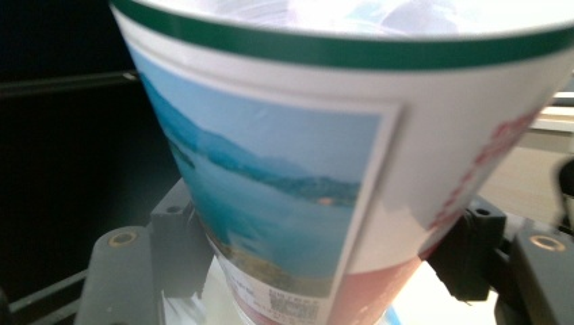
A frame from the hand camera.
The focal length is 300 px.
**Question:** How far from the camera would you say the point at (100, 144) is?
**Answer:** Looking through the camera, the point at (100, 144) is about 34.0 inches away.

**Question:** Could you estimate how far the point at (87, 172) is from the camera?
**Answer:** From where the picture was taken, the point at (87, 172) is about 33.2 inches away.

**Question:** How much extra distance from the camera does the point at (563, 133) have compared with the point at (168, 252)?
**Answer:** In this image, the point at (563, 133) is behind the point at (168, 252) by roughly 43.2 inches.

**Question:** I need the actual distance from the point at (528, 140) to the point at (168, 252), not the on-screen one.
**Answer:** The actual distance between the point at (528, 140) and the point at (168, 252) is close to 63.6 inches.

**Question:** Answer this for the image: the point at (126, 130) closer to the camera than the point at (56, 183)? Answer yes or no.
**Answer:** No

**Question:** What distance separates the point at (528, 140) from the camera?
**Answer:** The estimated depth of the point at (528, 140) from the camera is 49.9 inches.

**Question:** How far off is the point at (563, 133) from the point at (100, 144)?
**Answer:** Straight-line distance, the point at (100, 144) to the point at (563, 133): 66.5 inches.

